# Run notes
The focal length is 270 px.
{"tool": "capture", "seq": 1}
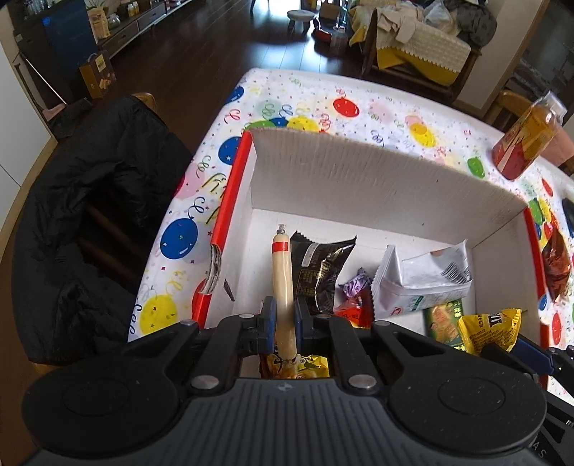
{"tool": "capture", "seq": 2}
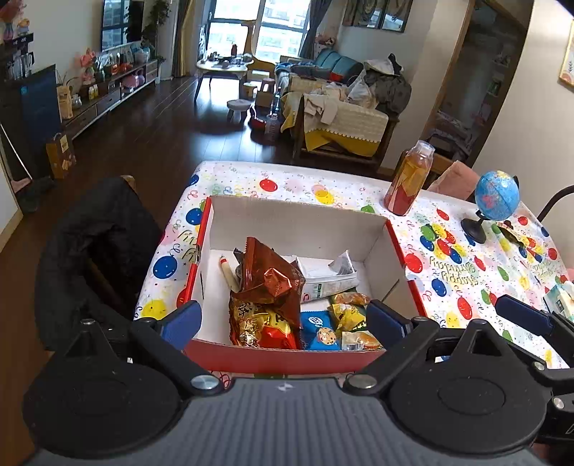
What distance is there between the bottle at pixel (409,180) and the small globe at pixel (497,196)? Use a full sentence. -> The actual distance between the bottle at pixel (409,180) and the small globe at pixel (497,196) is close to 10 inches.
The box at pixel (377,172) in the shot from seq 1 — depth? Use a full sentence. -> Measured from the camera, the box at pixel (377,172) in the shot from seq 1 is 8 inches away.
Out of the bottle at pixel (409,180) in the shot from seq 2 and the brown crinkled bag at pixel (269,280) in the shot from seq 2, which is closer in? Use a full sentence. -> Looking at the bottle at pixel (409,180) in the shot from seq 2 and the brown crinkled bag at pixel (269,280) in the shot from seq 2, the camera sits closer to the brown crinkled bag.
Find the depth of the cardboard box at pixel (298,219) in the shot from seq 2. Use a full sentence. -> The cardboard box at pixel (298,219) in the shot from seq 2 appears at a camera distance of 16 inches.
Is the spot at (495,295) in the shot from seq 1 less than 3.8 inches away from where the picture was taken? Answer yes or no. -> no
